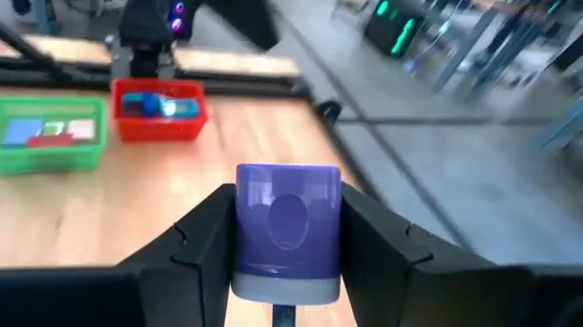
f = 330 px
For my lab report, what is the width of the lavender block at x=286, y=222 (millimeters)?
The lavender block at x=286, y=222: about 26 mm.
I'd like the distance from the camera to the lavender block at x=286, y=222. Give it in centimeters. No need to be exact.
It's roughly 9 cm from the lens.
